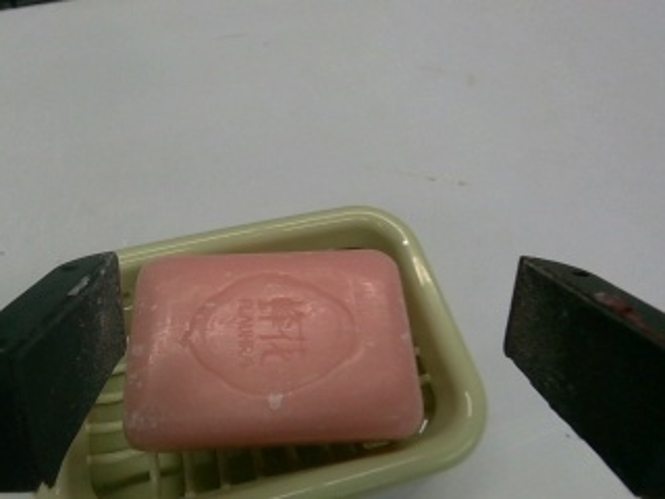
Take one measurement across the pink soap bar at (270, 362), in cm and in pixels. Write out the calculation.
Real size ≈ 5.0 cm
Edge pixels: (267, 255), (274, 444)
Size in the image = √((274 − 267)² + (444 − 255)²) = 189 px
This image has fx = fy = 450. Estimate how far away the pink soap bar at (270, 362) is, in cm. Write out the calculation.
Depth = focal length × real size ÷ size in the image = 450 × 5.0 ÷ 189 = 11.9 cm
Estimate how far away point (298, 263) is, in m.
0.13
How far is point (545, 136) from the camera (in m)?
0.21
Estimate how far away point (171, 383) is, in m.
0.11
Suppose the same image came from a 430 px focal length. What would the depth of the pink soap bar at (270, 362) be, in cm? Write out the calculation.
Depth = focal length × real size ÷ size in the image = 430 × 5.0 ÷ 189 = 11.4 cm
